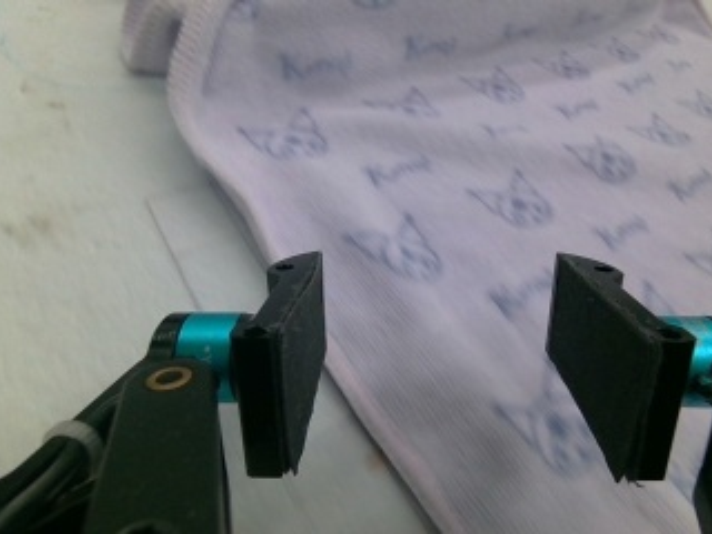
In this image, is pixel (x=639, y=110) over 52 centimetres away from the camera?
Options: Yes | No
No
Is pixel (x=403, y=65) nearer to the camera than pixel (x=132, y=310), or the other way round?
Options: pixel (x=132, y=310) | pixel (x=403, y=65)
pixel (x=132, y=310)
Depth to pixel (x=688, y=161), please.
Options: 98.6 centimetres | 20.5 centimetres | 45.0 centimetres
20.5 centimetres
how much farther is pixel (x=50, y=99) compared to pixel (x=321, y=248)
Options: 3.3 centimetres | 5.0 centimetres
3.3 centimetres
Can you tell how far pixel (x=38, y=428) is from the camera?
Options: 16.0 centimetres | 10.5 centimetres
10.5 centimetres
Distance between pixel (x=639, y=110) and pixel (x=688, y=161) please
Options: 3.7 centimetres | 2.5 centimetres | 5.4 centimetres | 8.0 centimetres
3.7 centimetres
